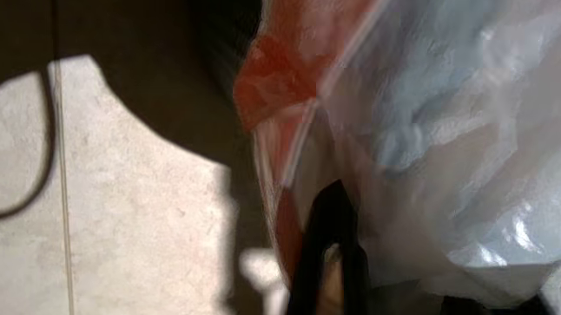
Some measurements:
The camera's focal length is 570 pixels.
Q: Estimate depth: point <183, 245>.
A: 41.3 centimeters
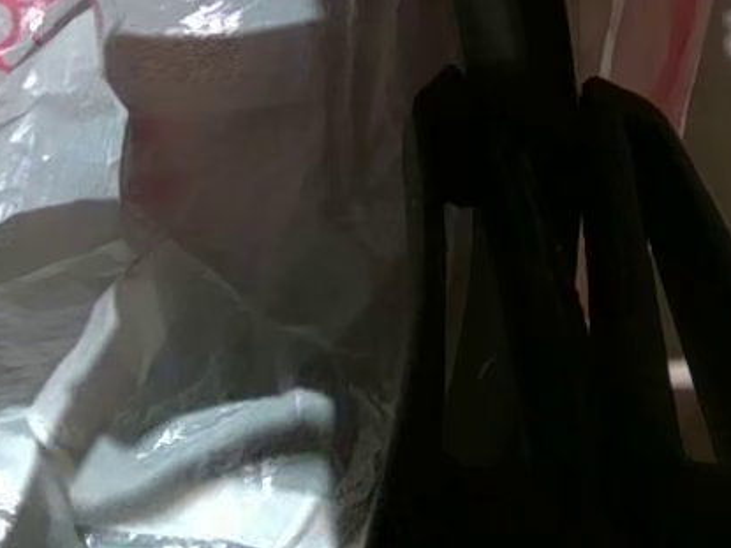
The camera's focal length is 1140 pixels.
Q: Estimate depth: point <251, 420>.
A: 15.0 centimeters
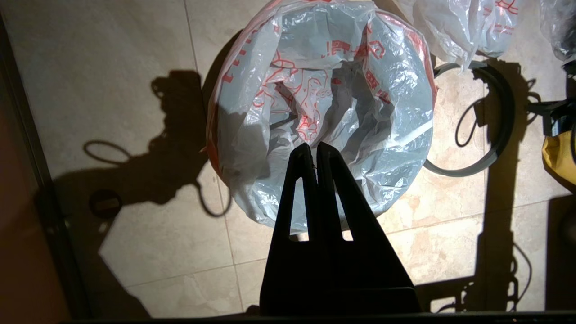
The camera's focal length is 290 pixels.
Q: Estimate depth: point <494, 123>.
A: 66.5 centimeters
